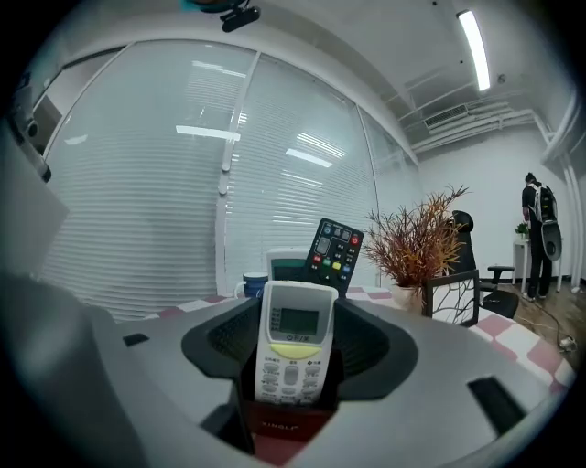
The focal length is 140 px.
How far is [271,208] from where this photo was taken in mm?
596

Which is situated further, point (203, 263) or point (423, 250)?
point (203, 263)

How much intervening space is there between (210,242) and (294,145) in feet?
2.075

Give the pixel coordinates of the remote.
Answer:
(293, 352)

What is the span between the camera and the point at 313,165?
73.1cm

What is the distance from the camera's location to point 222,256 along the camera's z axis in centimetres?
46.0

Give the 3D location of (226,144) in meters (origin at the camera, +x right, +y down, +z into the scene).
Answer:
(-0.286, -0.366, 0.485)

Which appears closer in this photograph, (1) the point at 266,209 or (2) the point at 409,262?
(2) the point at 409,262

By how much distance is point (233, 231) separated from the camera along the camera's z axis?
0.512 meters

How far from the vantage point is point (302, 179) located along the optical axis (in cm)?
68.7

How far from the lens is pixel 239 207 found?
0.528 m

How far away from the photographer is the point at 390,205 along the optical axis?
45.55 inches

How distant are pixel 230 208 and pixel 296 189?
32.5 centimetres

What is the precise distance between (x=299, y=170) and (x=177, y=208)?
57.9cm

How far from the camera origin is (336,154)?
837 millimetres

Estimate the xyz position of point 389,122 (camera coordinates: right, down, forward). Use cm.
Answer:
(145.1, -169.8, 155.1)

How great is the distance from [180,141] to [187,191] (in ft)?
0.758

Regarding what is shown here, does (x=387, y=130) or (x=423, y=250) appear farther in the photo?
(x=387, y=130)
